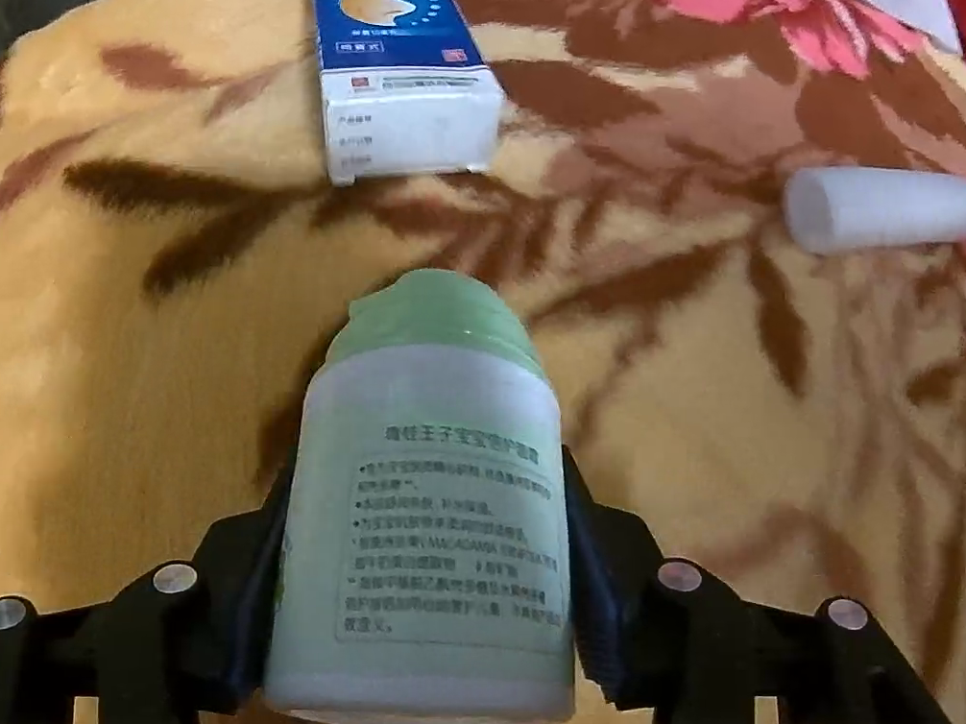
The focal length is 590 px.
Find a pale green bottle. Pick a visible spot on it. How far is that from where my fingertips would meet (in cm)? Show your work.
Where the fingertips would meet: pixel (429, 479), depth ≈ 13.1 cm
Pale green bottle: pixel (426, 518), depth ≈ 7.8 cm
Forward = object depth − fingertip depth = 7.8 − 13.1 = -5.3 cm
Right of the fingertips ≈ 0.0 cm
Down from the fingertips ≈ -0.9 cm
Total distance = √(forward² + right² + down²) = √((-5.3)² + 0.0² + (-0.9)²) = 5.4 cm
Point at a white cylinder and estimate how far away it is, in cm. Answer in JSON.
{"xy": [887, 210], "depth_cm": 16.6}
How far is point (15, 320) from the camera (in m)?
0.144
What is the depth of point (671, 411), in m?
0.143
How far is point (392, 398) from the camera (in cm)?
8.9
